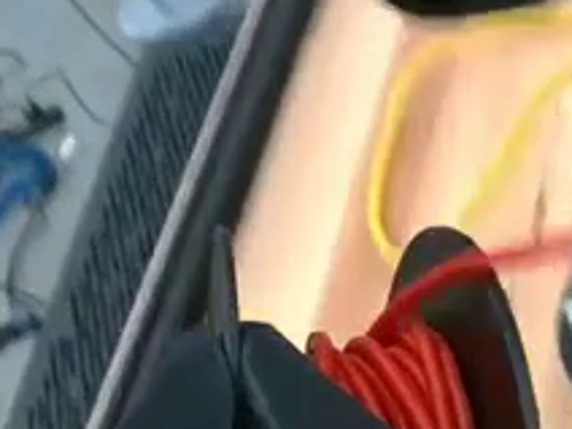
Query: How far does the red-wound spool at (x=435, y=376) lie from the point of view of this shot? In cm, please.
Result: 11.1cm
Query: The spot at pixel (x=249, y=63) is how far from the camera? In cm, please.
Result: 41.9cm
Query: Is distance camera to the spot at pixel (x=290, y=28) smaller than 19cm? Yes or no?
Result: no
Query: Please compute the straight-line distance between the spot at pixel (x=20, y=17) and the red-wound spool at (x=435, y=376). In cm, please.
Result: 241.0cm
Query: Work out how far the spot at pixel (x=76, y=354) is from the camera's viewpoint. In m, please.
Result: 0.653m
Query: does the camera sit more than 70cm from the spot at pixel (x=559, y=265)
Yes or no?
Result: no
